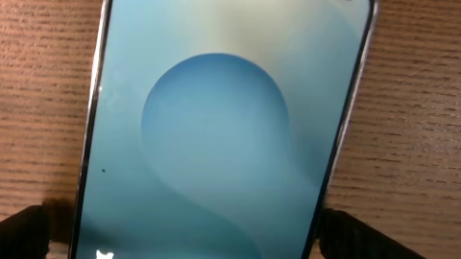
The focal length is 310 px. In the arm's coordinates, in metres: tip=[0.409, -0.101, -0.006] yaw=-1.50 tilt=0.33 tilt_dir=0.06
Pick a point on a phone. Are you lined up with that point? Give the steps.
Phone: pixel (235, 31)
Where the gripper would land: (187, 225)
Offset right in the image: about 0.012 m
Offset up in the image: about 0.056 m
Image right, in the arm's axes = (cos(yaw), sin(yaw)) = (cos(-1.50), sin(-1.50)) = (0.071, -0.997)
Image up, in the arm's axes = (-sin(yaw), cos(yaw)) = (0.997, 0.071)
Move = offset right * image right + offset up * image up = 0.012 * (0.071, -0.997) + 0.056 * (0.997, 0.071) = (0.057, -0.008) m
New position = tip + move = (0.409, -0.101) + (0.057, -0.008) = (0.466, -0.109) m
Distance to move = sqrt(0.057^2 + (-0.008)^2) = 0.058 m
Lined up (within 0.02 m)? 0.058 >= 0.02, so no
